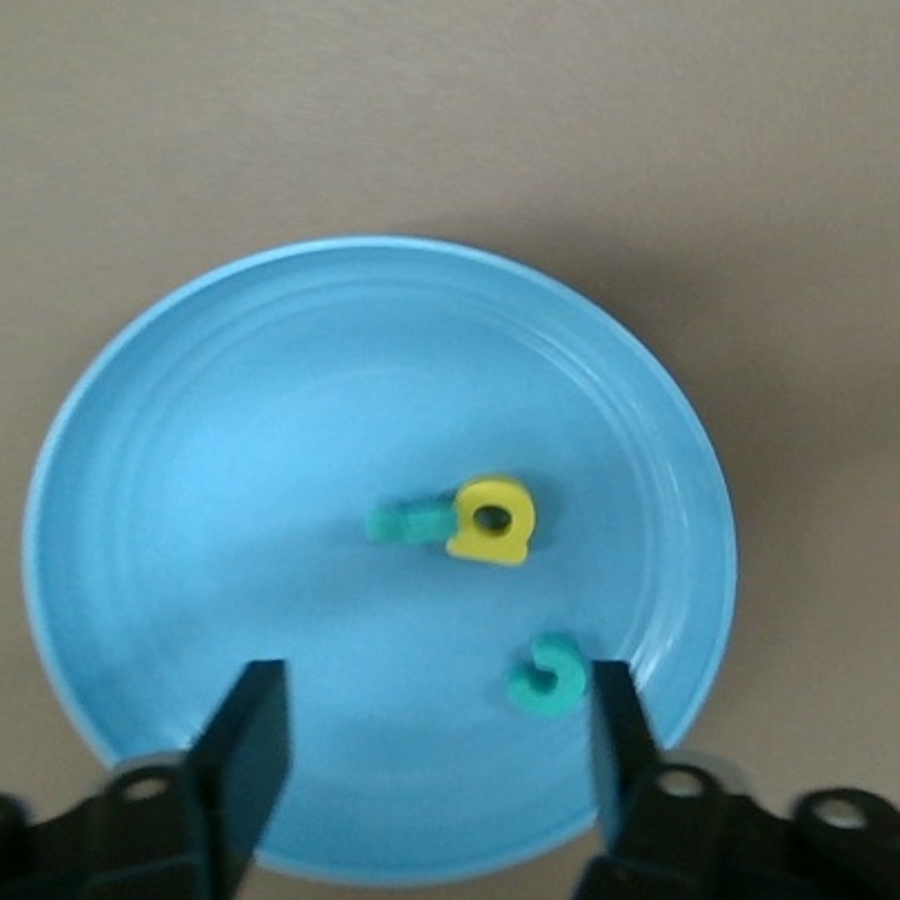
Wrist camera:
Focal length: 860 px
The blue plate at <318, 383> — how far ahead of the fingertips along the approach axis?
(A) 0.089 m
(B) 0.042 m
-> (A)
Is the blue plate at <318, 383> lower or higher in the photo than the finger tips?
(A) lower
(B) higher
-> (B)
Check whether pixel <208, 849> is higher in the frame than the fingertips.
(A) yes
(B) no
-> (B)
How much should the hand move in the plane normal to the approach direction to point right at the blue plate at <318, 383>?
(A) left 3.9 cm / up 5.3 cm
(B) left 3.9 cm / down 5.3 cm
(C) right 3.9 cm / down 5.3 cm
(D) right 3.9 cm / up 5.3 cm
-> (A)
